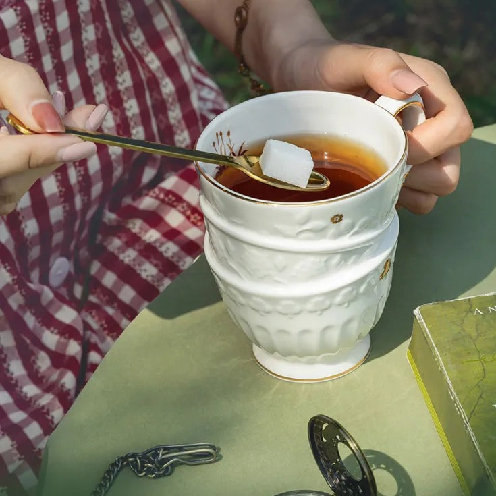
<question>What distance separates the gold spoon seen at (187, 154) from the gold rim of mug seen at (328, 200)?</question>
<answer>Roughly 6.8 cm</answer>
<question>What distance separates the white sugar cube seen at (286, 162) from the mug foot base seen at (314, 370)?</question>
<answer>Roughly 10.4 cm</answer>
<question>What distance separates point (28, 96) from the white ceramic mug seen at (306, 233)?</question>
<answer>Roughly 13.3 cm</answer>
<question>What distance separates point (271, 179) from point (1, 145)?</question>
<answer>Roughly 12.0 cm</answer>
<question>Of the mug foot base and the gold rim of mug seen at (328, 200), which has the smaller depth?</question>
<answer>The gold rim of mug</answer>
